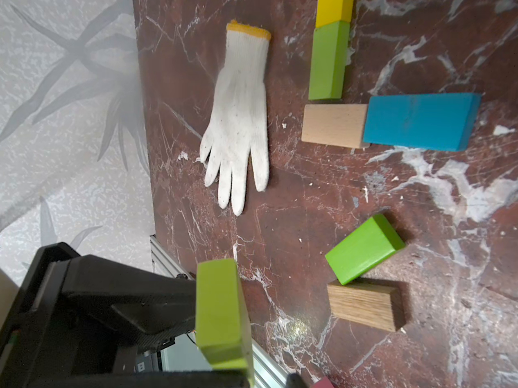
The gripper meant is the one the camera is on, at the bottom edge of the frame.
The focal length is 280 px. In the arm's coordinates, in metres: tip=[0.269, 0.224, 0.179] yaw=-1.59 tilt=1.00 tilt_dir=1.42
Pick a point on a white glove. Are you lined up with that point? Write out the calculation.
White glove: pixel (239, 120)
Spot straight below the gripper: (454, 257)
Error right in the picture ~ -0.237 m
Error up in the picture ~ 0.076 m
Picture right, in the arm's axes = (cos(yaw), sin(yaw)) = (cos(-1.59), sin(-1.59)) = (-0.019, -1.000)
Picture up, in the arm's axes = (-sin(yaw), cos(yaw)) = (1.000, -0.019)
Move = error right * picture right + error up * picture up = -0.237 * (-0.019, -1.000) + 0.076 * (1.000, -0.019) = (0.081, 0.236) m
Goal = tip + move = (0.269, 0.224) + (0.081, 0.236) = (0.350, 0.460) m
Distance to move = sqrt(0.081**2 + 0.236**2) = 0.250 m
Lined up (within 0.02 m)? 0.250 >= 0.02, so no
